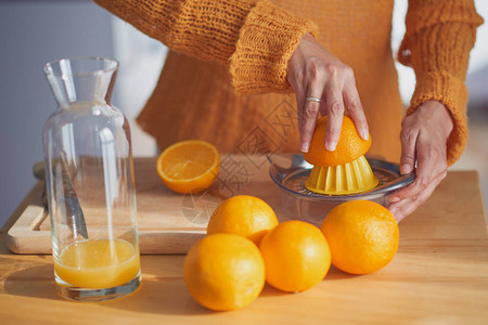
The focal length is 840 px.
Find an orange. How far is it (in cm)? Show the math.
Position in the image: (223, 272)
Endpoints: (184, 265), (265, 278)
Size in the image = √((265 - 184)² + (278 - 265)²) = 82 px
Actual size ≈ 6.9 cm
Distance = focal length · actual size / size in the image = 840 · 6.9 / 82 = 70.7 cm
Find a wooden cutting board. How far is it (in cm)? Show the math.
Position in the image: (162, 206)
Endpoints: (8, 238), (274, 184)
Size in the image = √((274 - 8)² + (238 - 184)²) = 271 px
Actual size ≈ 31.3 cm
Distance = focal length · actual size / size in the image = 840 · 31.3 / 271 = 97.0 cm
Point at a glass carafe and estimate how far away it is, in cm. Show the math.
Position in the image: (89, 183)
Endpoints: (80, 57), (100, 298)
Size in the image = √((100 - 80)² + (298 - 57)²) = 242 px
Actual size ≈ 21.8 cm
Distance = focal length · actual size / size in the image = 840 · 21.8 / 242 = 75.7 cm
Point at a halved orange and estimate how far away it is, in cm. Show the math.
Position in the image: (189, 166)
Endpoints: (157, 172), (219, 159)
Size in the image = √((219 - 157)² + (172 - 159)²) = 63 px
Actual size ≈ 7.7 cm
Distance = focal length · actual size / size in the image = 840 · 7.7 / 63 = 102.7 cm
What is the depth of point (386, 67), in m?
1.159
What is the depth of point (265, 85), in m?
0.923
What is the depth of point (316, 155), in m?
0.868
